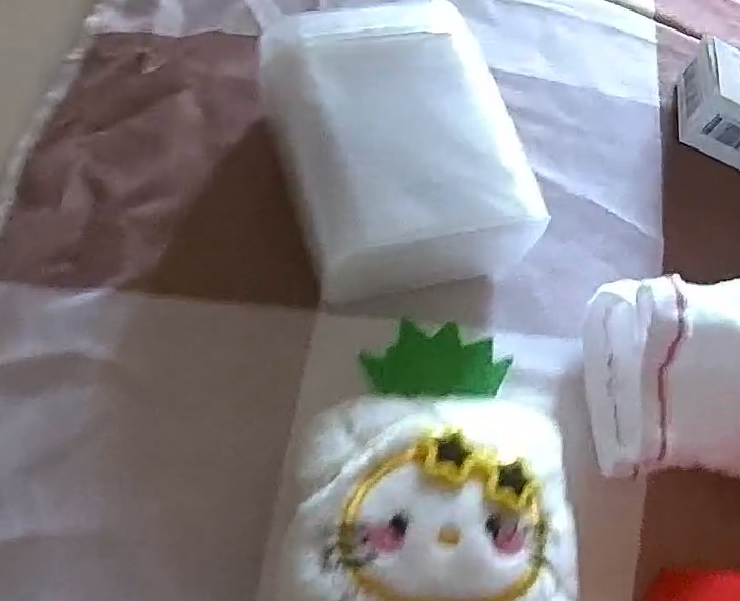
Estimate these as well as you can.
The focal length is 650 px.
Question: Report the depth value at the surface at (546, 337). I need it in cm.
Answer: ~19.1 cm

Question: How far does the camera sit from the surface at (601, 373)? I need it in cm.
Answer: ~17.6 cm

Question: Identify whichever of the surface at (147, 448) and the surface at (573, 109) lies farther from the camera.
Answer: the surface at (573, 109)

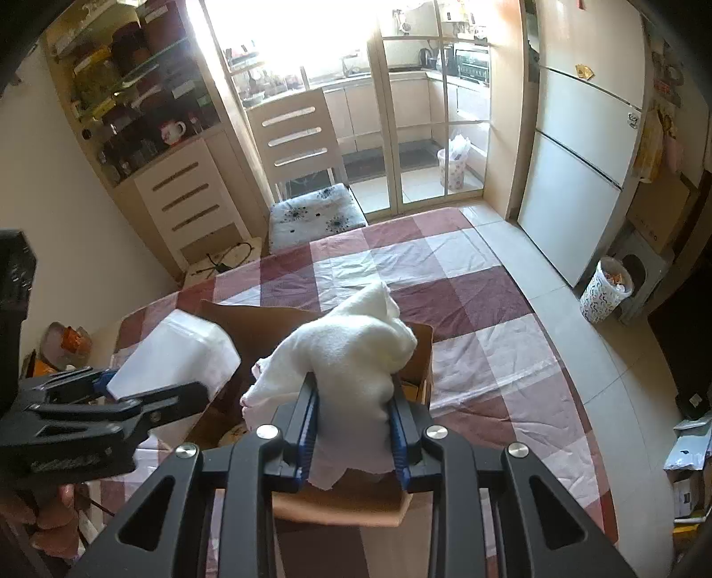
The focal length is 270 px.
Question: Report the depth value at the surface at (306, 220). I need it in cm.
Answer: ~107.6 cm

Question: How far does the camera sit from the surface at (461, 85)? I need it in cm.
Answer: ~121.7 cm

Question: Identify whichever of the surface at (519, 126) and the surface at (224, 462) lies farther from the camera.
Answer: the surface at (519, 126)

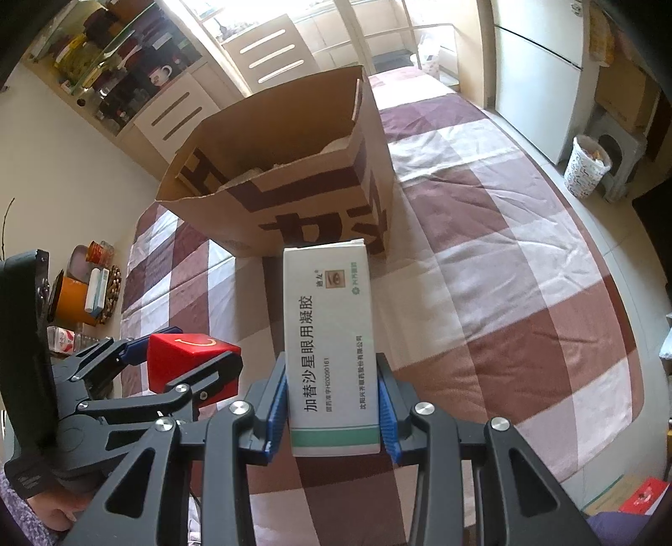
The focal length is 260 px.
Question: Report the depth value at the surface at (373, 223). I need it in cm.
Answer: ~22.6 cm

Question: How far does the camera sit from the surface at (468, 221)? I need it in cm.
Answer: ~26.9 cm

Question: Identify whichever of the surface at (401, 341) and the surface at (145, 409) lies farther from the camera.
Answer: the surface at (401, 341)

